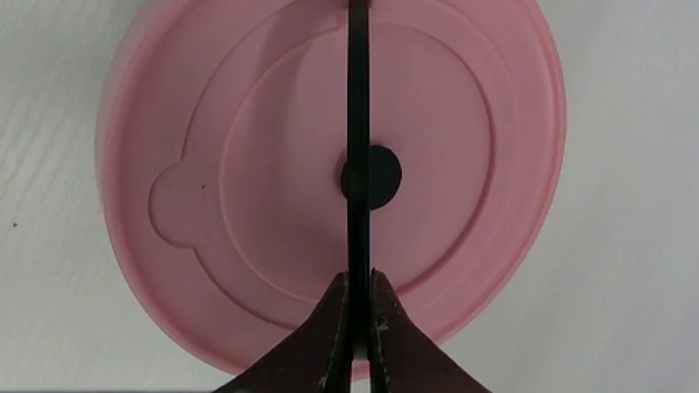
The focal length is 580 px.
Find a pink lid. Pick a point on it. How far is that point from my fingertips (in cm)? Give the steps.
Where the fingertips would meet: pixel (359, 280), depth ≈ 14.9 cm
Pink lid: pixel (220, 121), depth ≈ 13.8 cm
Forward = object depth - fingertip depth = 13.8 - 14.9 = -1.1 cm
Right of the fingertips ≈ -3.3 cm
Down from the fingertips ≈ -3.9 cm
Total distance = sqrt(forward^2 + right^2 + down^2) = sqrt((-1.1)^2 + (-3.3)^2 + (-3.9)^2) = 5.2 cm
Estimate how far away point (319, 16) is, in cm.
13.6
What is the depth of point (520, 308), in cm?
28.7
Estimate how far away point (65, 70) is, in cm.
18.1
